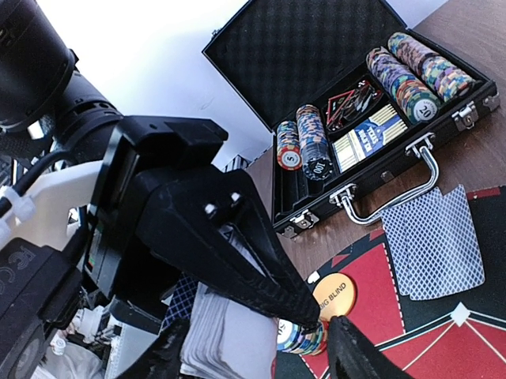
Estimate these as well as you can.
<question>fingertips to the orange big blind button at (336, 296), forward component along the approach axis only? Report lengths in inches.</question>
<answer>4.2</answer>
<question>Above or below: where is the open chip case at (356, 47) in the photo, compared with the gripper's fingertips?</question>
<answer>above</answer>
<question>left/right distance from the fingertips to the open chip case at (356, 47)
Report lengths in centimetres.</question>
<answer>15.6 to the right</answer>
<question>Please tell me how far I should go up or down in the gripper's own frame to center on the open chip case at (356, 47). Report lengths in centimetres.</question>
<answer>14.5 up</answer>
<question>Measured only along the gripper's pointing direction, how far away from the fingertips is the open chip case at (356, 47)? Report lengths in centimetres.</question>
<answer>36.1</answer>
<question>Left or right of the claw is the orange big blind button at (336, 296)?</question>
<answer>right</answer>
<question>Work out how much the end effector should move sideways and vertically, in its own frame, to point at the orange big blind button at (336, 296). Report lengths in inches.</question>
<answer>2.9 to the right, then 3.8 down</answer>
